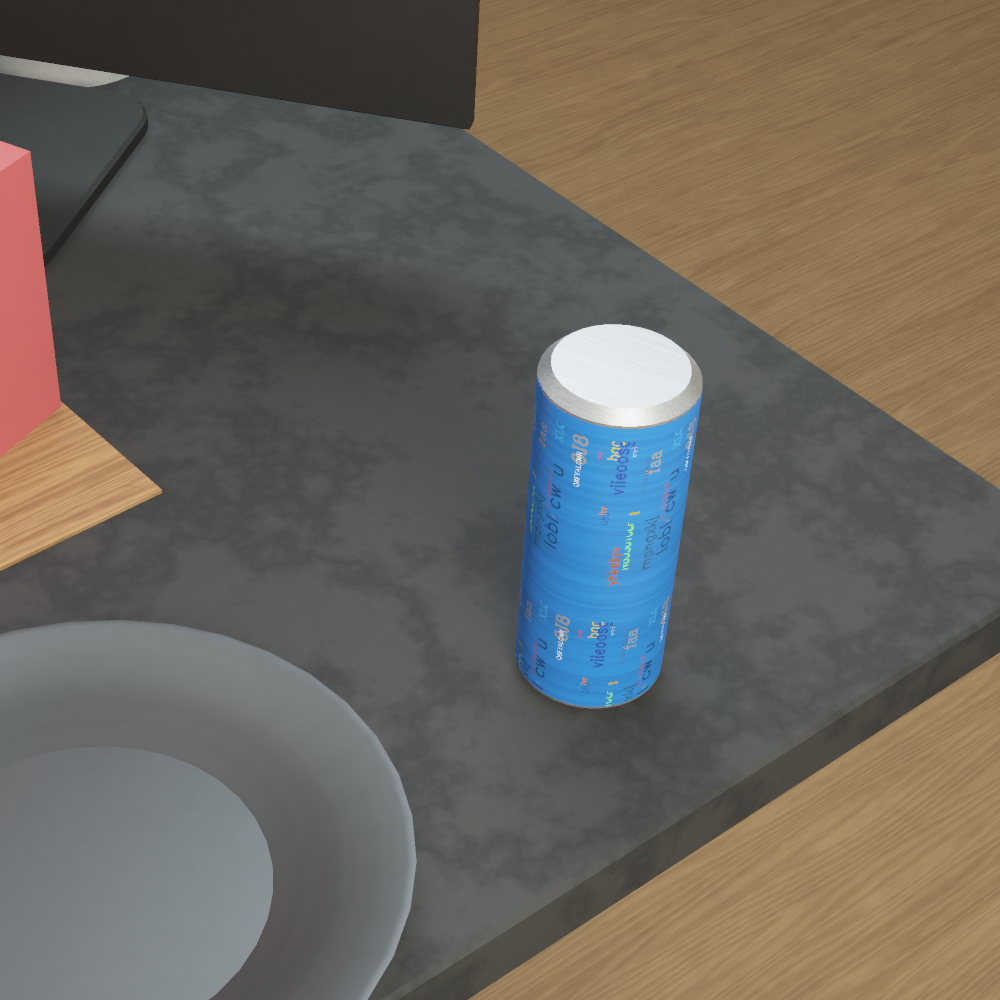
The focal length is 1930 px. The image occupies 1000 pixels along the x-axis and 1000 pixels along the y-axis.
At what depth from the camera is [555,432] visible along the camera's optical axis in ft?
2.003

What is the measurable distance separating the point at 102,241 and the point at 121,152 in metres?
0.067

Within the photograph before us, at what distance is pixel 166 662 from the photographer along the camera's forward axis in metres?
0.669

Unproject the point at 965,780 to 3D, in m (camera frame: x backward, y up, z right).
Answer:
(-1.611, -0.234, 0.388)

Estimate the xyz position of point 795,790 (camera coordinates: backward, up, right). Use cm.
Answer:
(-159.3, -24.0, 24.4)

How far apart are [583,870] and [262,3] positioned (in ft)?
1.358

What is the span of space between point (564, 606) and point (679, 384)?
0.091 meters

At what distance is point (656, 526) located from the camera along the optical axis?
629 mm

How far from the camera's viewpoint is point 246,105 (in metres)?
0.999

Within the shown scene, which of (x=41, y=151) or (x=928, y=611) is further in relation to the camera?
(x=41, y=151)

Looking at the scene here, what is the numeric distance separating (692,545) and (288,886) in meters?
0.227

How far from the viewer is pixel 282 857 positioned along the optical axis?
0.619 m

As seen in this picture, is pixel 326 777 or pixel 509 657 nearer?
pixel 326 777

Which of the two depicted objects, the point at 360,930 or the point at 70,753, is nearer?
the point at 360,930

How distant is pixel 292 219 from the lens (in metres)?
0.918

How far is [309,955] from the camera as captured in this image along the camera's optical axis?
0.584 metres

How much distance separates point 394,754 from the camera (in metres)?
0.663

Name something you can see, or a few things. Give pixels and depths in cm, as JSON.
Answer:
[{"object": "can", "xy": [605, 512], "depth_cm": 62.0}]
